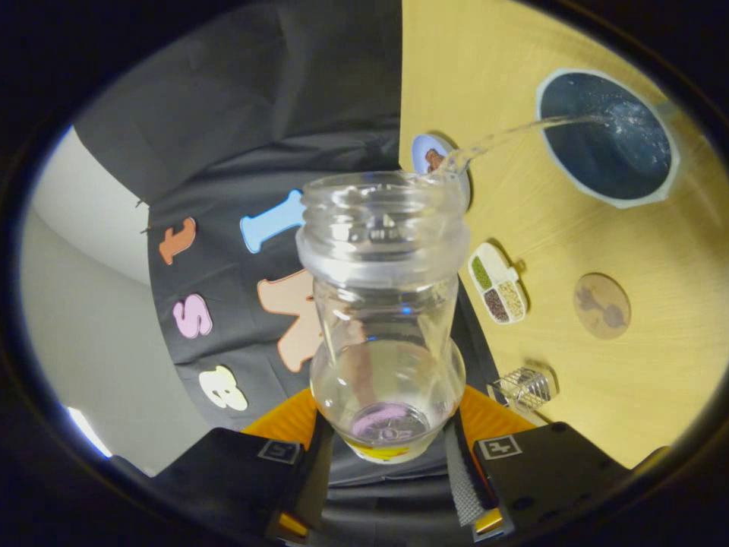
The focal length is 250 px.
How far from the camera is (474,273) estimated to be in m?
0.450

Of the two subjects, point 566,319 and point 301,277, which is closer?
point 566,319

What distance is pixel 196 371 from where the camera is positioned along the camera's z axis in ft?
2.757

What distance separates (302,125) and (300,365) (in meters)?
1.077

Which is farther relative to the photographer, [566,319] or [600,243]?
[566,319]

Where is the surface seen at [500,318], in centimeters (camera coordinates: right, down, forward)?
(24.6, 9.3, 39.7)

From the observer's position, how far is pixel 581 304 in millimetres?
209

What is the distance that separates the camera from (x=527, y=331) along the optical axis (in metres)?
0.352

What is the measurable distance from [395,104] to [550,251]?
3.187 ft

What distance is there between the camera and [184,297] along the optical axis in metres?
0.933

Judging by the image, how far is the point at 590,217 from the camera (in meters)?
0.159

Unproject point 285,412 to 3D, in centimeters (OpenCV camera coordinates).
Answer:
(-4.0, 7.4, 9.7)

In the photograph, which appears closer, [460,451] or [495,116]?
[460,451]

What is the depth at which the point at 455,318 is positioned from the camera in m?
0.733

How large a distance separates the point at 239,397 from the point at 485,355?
3.122 ft

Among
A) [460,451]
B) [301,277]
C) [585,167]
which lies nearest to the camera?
[460,451]

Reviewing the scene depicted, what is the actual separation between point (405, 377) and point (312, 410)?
53 millimetres

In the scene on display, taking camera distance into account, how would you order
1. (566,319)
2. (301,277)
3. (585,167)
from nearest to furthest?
(585,167) → (566,319) → (301,277)

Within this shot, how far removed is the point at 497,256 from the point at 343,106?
92.4 centimetres

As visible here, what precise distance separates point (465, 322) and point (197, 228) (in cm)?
122.1

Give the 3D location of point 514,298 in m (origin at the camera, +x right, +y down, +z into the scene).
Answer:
(0.232, 0.044, 0.336)

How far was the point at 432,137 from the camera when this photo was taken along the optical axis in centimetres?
35.0

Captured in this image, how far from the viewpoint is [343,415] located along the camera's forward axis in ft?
0.288
